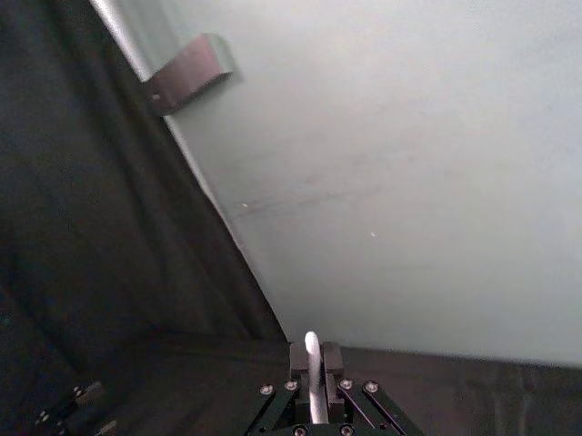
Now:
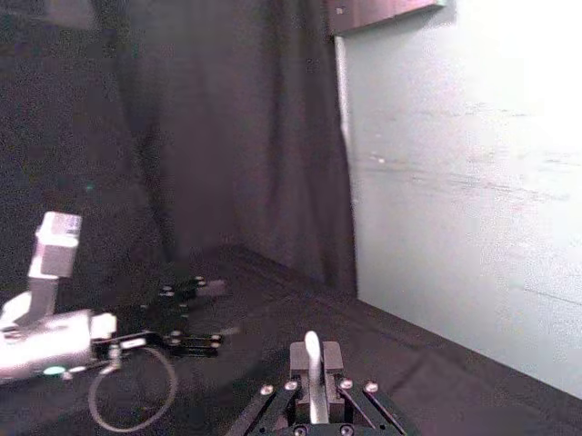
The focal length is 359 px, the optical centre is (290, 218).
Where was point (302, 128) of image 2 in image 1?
[166, 203]
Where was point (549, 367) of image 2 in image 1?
[436, 324]
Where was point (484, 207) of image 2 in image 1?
[333, 215]
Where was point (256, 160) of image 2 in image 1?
[135, 246]
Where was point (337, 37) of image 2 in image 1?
[166, 116]
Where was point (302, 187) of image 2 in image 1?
[188, 253]
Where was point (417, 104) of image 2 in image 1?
[249, 150]
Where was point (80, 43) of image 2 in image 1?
out of view
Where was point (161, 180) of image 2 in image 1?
[43, 302]
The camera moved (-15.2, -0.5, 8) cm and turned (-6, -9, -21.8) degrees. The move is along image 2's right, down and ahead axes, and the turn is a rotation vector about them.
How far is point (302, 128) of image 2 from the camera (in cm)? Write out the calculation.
Match in image 1: (166, 203)
Lens distortion: small
Corrected for the turn = (166, 203) rotated by (6, 9, 21.8) degrees = (245, 133)
Shift in x = 245 − 302 = -57 px
Pixels from centre = 245 − 290 = -45 px
Depth = (focal length × move right − pixels from centre × move ahead) / shift = (359 × (-15.2) − (-45) × 8) / (-57) = (-5456.8 − (-360)) / (-57) = -5096.8 / (-57) = 89.4 cm
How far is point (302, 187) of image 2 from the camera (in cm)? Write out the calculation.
Match in image 1: (188, 253)
Lens distortion: small
Corrected for the turn = (188, 253) rotated by (6, 9, 21.8) degrees = (247, 187)
Shift in x = 247 − 302 = -55 px
Pixels from centre = 247 − 290 = -43 px
Depth = (focal length × move right − pixels from centre × move ahead) / shift = (359 × (-15.2) − (-43) × 8) / (-55) = (-5456.8 − (-344)) / (-55) = -5112.8 / (-55) = 93.0 cm
